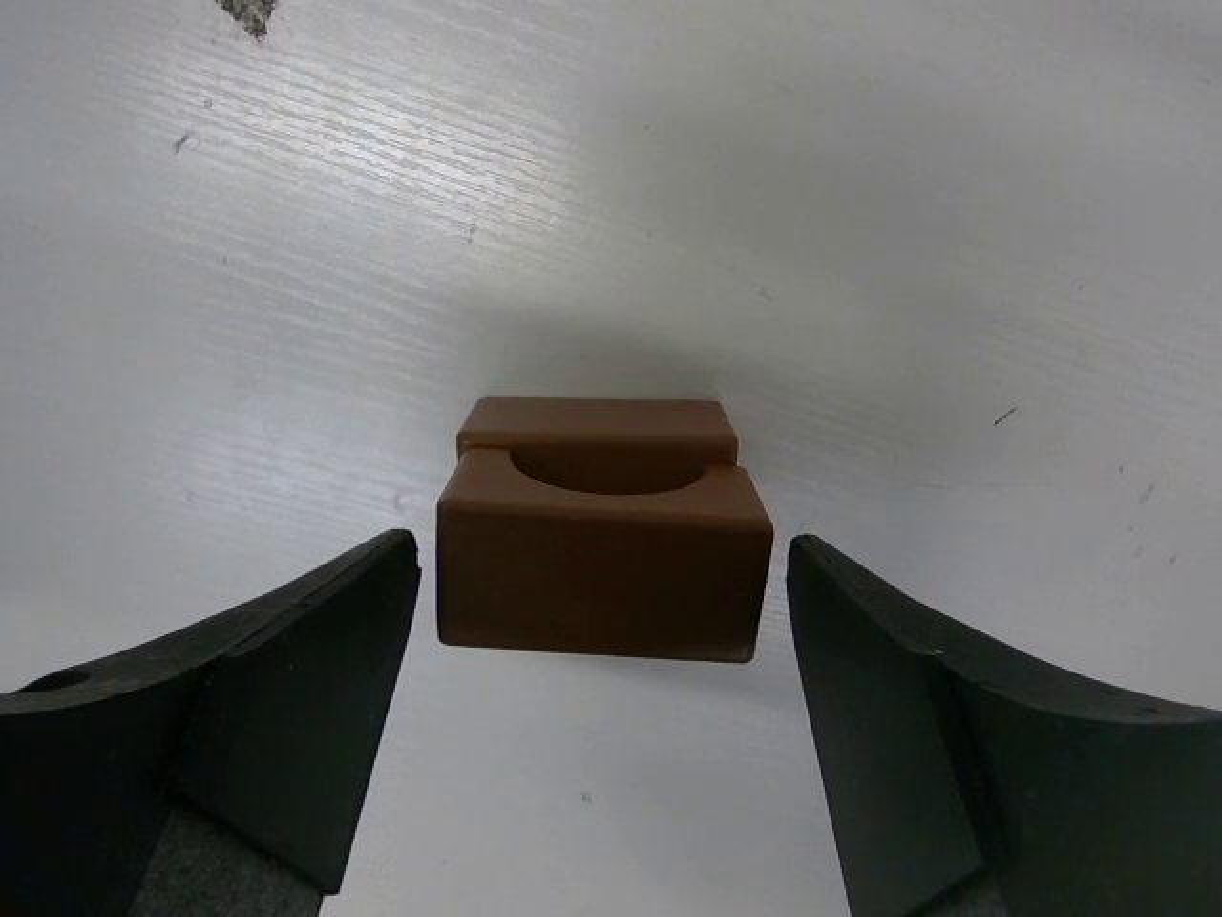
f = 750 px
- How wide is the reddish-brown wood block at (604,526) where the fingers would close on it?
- 2.3 inches
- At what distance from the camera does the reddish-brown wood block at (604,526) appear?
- 5.1 inches
